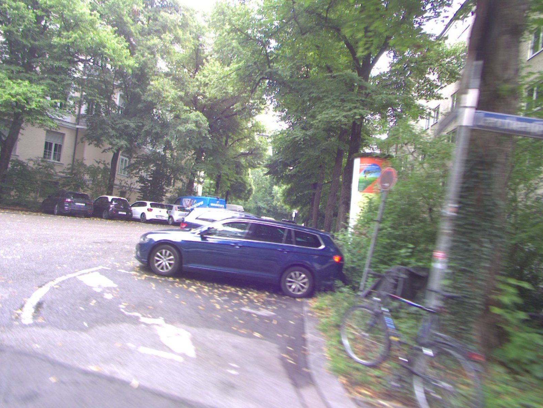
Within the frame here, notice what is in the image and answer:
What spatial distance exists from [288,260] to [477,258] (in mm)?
3659

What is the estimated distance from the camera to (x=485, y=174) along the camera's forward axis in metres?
3.82

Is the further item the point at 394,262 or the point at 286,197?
the point at 286,197

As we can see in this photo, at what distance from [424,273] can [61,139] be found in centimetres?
2962

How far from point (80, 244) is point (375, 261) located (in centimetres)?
766

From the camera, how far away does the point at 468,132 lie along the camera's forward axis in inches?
131

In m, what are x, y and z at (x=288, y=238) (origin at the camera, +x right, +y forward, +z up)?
(0.36, 7.26, -0.71)

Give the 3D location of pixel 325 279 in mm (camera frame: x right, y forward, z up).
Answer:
(1098, 6845, -1491)

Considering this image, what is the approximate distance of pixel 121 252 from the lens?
895 centimetres

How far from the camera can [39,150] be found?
1007 inches

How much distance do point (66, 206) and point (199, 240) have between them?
14325 millimetres

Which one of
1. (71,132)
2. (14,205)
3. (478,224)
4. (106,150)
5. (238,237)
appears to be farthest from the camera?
(71,132)

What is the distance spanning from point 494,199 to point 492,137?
2.18ft

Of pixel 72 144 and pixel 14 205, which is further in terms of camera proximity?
pixel 72 144

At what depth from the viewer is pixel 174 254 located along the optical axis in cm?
689

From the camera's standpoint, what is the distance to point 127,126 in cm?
2218

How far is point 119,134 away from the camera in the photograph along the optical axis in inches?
823

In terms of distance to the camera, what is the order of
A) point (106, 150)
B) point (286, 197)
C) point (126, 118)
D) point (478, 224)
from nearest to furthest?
point (478, 224)
point (126, 118)
point (106, 150)
point (286, 197)

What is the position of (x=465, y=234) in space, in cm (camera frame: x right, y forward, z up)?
(218, 384, -33)

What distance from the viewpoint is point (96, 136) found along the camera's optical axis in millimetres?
22559

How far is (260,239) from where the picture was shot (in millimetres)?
7052

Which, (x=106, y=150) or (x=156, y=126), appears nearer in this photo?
(x=156, y=126)

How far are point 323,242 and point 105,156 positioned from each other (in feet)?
86.1
